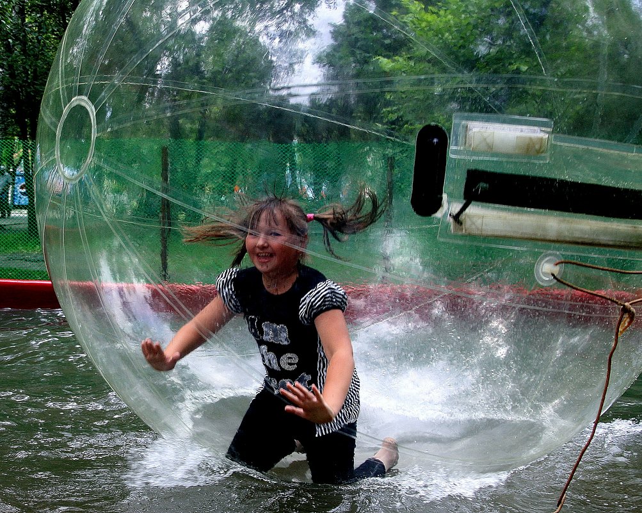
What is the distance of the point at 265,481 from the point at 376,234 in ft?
3.98

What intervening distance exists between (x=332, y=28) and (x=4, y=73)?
9.91 m

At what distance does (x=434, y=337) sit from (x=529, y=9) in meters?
1.05

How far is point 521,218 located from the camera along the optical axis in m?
2.21

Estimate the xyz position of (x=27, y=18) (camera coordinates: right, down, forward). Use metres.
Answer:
(-4.54, -3.69, 11.19)

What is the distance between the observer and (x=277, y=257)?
2277mm

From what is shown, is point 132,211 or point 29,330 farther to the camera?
point 29,330

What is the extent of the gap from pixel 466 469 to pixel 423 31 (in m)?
1.55

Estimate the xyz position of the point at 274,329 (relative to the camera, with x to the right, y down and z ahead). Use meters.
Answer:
(-0.15, 0.24, 2.40)

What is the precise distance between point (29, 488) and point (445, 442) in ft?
5.43

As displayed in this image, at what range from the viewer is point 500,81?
7.10 feet

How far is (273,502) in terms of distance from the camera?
8.84 ft

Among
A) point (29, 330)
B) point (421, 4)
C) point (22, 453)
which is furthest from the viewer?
point (29, 330)

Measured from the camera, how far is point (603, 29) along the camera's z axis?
2285 mm

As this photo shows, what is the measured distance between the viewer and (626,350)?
8.52 feet

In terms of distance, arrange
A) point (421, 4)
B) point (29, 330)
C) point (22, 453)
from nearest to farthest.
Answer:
1. point (421, 4)
2. point (22, 453)
3. point (29, 330)

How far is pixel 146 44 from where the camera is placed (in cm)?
234

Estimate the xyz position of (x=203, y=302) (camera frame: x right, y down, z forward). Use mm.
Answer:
(-385, 151, 2375)

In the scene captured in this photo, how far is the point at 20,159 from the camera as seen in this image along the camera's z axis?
26.5ft

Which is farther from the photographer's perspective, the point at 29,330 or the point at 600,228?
the point at 29,330

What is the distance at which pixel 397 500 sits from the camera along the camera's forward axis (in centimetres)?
272

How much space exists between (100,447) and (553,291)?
220 centimetres

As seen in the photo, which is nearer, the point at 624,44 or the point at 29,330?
the point at 624,44
